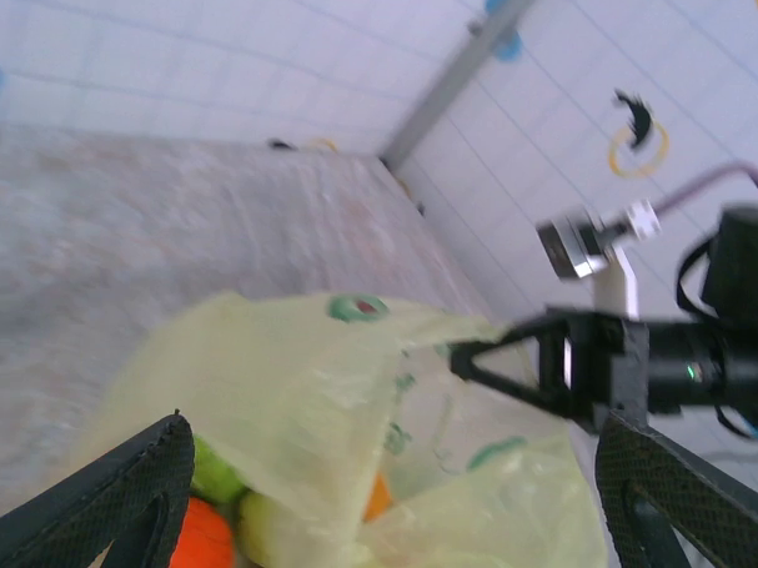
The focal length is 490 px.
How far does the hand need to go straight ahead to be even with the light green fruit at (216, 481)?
14.1 centimetres
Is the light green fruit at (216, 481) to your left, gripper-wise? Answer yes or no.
yes
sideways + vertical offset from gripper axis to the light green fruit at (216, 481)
11.0 centimetres left, 18.6 centimetres down
